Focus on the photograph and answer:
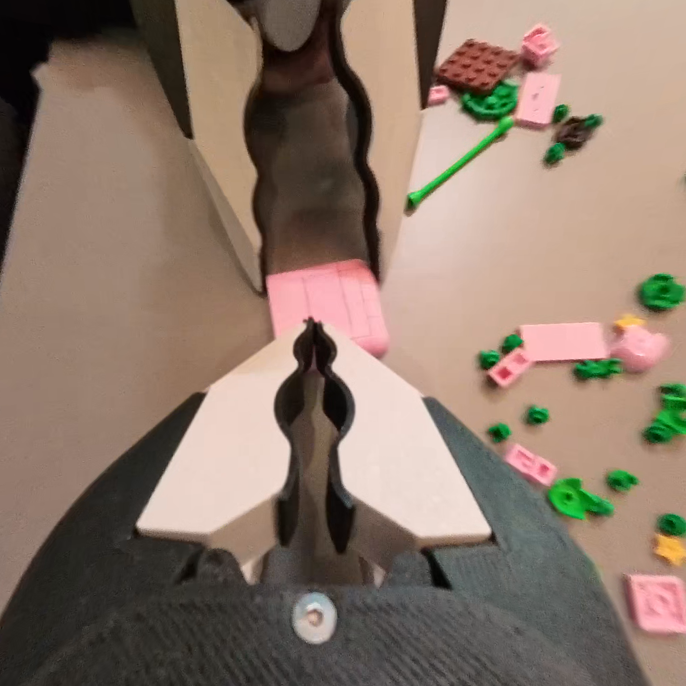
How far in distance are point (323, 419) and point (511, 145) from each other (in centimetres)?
16.8

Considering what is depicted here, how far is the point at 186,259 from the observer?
0.595ft

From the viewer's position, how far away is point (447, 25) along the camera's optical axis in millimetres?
230

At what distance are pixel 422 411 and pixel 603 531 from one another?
0.360ft

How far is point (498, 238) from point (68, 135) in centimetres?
23.9

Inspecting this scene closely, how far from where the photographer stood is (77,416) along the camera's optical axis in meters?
0.156

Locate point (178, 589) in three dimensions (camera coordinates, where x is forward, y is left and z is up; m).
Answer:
(0.053, 0.025, -0.037)

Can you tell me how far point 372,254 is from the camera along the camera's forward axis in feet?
0.554

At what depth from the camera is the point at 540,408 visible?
0.155 m

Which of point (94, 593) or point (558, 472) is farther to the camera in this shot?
point (558, 472)

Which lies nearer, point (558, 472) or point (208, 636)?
point (208, 636)

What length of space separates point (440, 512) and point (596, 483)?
118 millimetres

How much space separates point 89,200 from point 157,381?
0.111 meters

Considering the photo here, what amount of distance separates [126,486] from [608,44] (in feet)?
1.005

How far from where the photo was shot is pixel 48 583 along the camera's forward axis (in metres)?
0.052

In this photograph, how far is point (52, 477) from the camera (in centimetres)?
14.7

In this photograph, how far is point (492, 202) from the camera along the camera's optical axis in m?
0.192

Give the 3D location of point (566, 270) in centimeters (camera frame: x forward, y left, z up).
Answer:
(18.1, -10.0, 3.2)

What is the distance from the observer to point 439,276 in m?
0.179

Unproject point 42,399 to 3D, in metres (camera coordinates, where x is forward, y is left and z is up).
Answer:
(0.158, 0.135, -0.025)
